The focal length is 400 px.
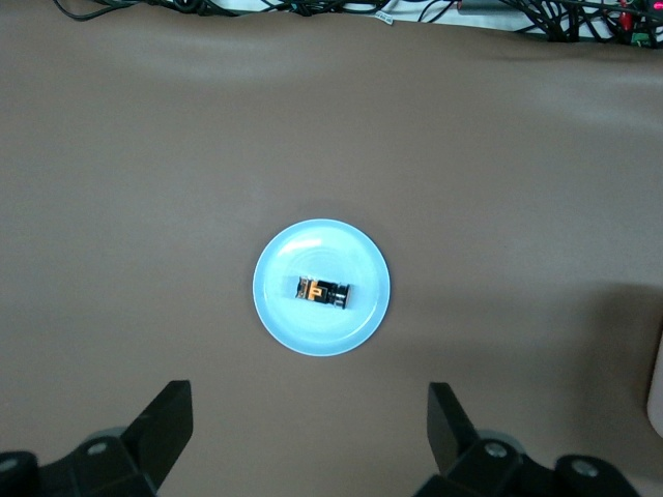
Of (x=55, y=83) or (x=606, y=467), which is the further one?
(x=55, y=83)

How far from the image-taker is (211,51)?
57.9 cm

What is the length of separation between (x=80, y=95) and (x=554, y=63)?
2.247ft

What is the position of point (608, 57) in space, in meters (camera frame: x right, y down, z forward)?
(0.381, -0.272, 0.554)

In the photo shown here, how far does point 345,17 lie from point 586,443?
683 mm

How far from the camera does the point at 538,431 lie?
545mm

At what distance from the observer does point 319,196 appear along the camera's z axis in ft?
1.861

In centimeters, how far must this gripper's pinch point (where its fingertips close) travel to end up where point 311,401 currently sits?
42.3

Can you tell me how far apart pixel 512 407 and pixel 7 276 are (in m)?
0.748

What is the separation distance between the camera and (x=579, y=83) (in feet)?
1.820

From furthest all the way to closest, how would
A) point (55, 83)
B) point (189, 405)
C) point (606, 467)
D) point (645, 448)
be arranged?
1. point (55, 83)
2. point (645, 448)
3. point (189, 405)
4. point (606, 467)

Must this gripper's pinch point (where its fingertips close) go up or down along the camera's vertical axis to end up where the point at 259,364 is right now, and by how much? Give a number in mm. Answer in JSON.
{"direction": "down", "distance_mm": 96}

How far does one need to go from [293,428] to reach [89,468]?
503 millimetres

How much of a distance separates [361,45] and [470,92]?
0.557 ft

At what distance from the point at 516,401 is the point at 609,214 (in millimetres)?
287

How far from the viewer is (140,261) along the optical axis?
1.893ft

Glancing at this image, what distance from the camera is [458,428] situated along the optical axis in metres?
0.117

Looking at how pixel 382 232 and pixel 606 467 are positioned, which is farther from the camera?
pixel 382 232

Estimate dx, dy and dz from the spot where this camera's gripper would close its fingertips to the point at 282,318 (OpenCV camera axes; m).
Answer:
(-0.063, 0.029, 0.396)

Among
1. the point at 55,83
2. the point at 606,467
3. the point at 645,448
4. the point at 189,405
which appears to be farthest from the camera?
the point at 55,83

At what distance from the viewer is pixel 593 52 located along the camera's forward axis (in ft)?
1.822

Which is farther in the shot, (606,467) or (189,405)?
(189,405)

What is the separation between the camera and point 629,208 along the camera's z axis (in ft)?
1.793

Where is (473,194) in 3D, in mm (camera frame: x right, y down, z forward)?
(193, -82, 557)

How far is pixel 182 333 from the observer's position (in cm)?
57.2

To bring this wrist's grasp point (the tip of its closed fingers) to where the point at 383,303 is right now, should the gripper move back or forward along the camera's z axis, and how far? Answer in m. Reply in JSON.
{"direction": "forward", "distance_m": 0.381}

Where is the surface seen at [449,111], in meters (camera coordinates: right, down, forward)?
(0.160, -0.199, 0.561)
